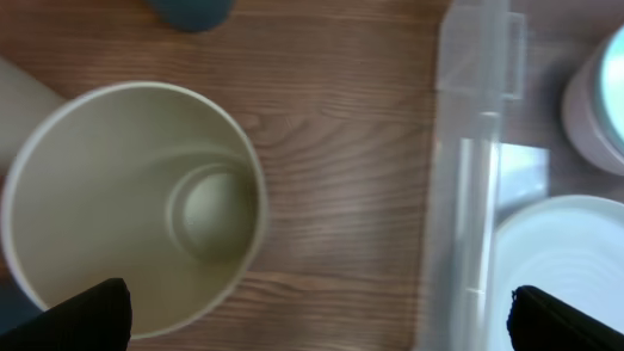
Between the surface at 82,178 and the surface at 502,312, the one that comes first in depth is the surface at 82,178.
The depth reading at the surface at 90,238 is 176 mm.
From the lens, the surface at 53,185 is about 153 mm away.
